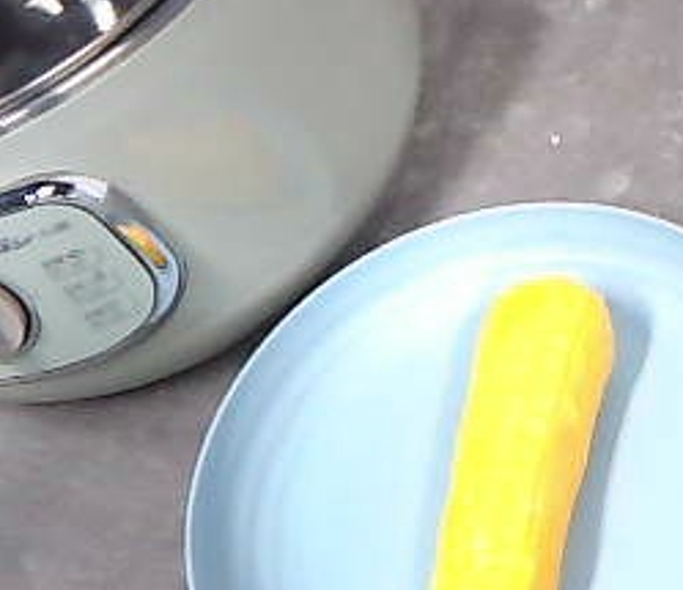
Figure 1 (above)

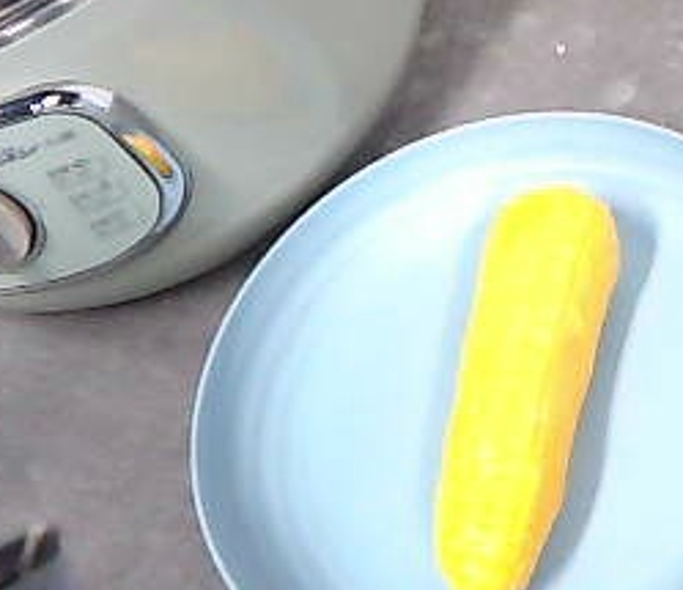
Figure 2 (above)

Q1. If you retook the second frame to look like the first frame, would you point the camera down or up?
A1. Up.

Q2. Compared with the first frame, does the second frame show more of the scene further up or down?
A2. Down.

